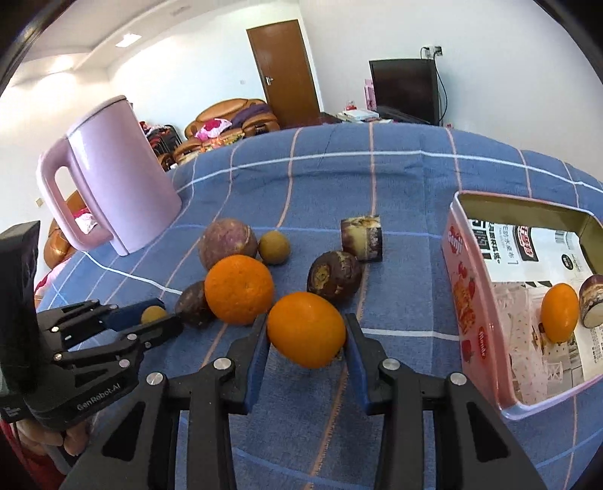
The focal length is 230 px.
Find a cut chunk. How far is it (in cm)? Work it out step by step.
Location: (362, 238)
Opposite edges: (360, 217), (363, 262)
Span in the image = √((363 − 360)² + (262 − 217)²) = 45 px
True span ≈ 3.2 cm
Distance = focal length × true span / span in the image = 230 × 3.2 / 45 = 16.4 cm
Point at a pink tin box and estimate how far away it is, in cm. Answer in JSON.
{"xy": [469, 324], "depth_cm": 10.2}
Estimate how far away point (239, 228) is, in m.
0.171
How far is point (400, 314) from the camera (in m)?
0.136
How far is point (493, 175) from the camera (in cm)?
16.2
